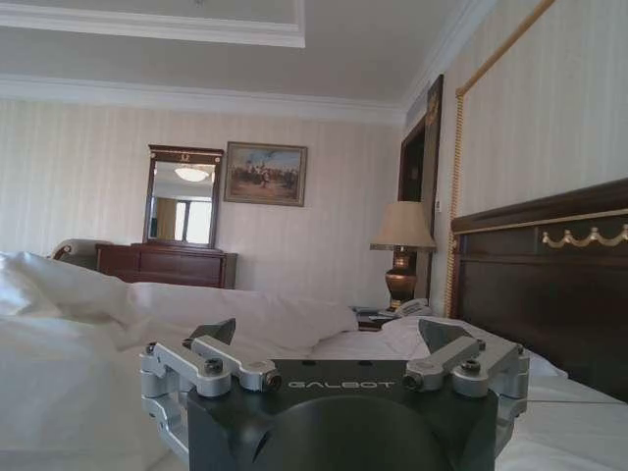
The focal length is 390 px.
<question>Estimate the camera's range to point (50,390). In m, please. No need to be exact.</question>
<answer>Approx. 0.4 metres.</answer>
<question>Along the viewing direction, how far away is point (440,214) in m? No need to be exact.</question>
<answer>Approx. 2.5 metres.</answer>
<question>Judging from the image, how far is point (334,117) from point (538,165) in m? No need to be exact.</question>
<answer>Approx. 2.6 metres.</answer>
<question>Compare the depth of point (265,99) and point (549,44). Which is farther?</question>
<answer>Point (265,99).</answer>
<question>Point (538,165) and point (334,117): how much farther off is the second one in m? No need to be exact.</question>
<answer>Approx. 2.4 metres.</answer>
